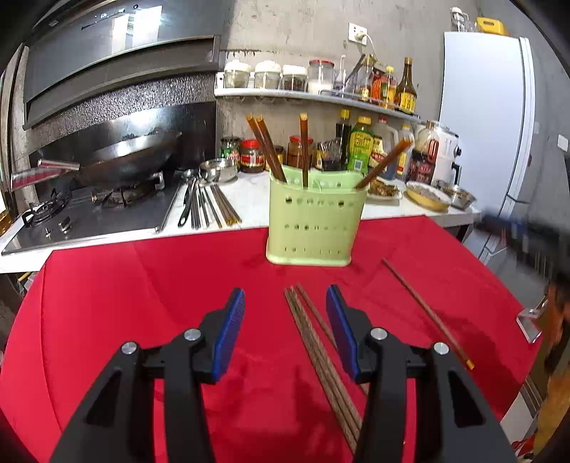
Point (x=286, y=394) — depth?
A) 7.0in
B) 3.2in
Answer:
A
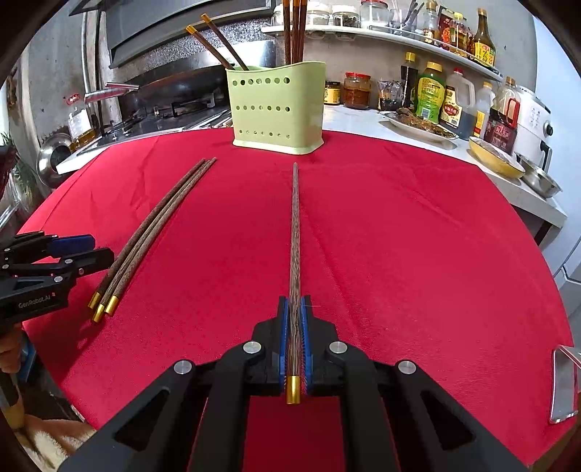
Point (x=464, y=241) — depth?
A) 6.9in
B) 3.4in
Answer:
A
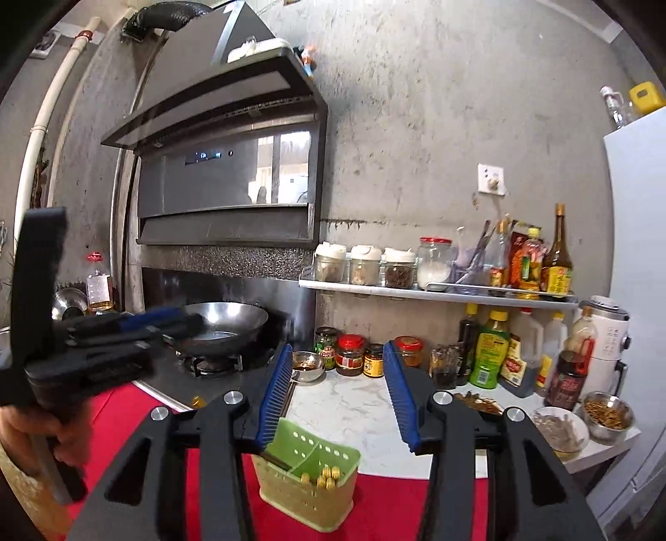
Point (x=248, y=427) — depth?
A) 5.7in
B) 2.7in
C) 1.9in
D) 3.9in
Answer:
B
